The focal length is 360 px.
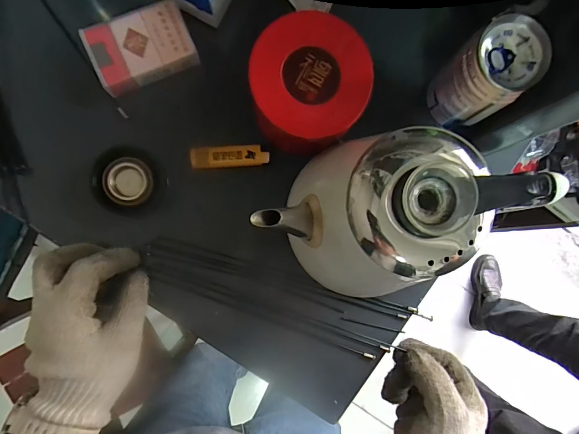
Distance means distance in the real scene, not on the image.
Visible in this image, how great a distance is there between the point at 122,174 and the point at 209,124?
0.498ft

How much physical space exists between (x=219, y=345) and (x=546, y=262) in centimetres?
158.0

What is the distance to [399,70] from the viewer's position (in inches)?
16.77

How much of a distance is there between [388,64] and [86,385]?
0.449m

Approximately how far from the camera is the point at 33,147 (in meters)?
0.360

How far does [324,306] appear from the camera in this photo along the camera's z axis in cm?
36.1

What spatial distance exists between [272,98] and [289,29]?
2.30 inches

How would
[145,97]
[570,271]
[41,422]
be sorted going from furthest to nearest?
[570,271]
[145,97]
[41,422]

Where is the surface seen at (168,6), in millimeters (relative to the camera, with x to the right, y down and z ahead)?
(-110, -189, 347)

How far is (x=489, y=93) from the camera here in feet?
1.004

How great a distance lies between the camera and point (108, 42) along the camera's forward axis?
1.106 feet

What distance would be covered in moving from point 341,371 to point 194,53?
34.2 cm

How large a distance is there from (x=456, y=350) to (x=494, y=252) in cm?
45.2

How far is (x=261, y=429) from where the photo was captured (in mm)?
518

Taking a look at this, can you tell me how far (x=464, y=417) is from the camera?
0.288 metres

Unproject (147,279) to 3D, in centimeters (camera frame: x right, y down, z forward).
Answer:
(-13.6, 6.2, 33.5)

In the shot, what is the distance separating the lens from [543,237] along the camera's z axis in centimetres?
144.3

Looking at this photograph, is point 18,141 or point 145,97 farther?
point 145,97

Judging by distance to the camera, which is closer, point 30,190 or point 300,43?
point 300,43

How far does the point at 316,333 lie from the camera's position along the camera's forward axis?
1.186 feet

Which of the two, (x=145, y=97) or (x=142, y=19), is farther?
(x=145, y=97)

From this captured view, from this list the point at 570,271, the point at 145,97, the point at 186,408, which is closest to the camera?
the point at 145,97

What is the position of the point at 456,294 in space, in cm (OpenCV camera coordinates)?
(64.6, 30.7, 135.5)
